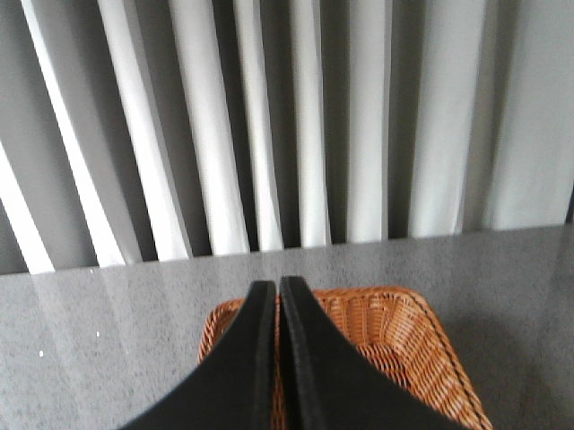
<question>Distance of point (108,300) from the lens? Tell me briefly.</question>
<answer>Close to 25.5 inches.</answer>
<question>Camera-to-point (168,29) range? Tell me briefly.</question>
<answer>Somewhere near 24.5 inches.</answer>
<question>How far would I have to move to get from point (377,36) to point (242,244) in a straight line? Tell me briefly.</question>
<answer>Straight line: 15.0 inches.</answer>
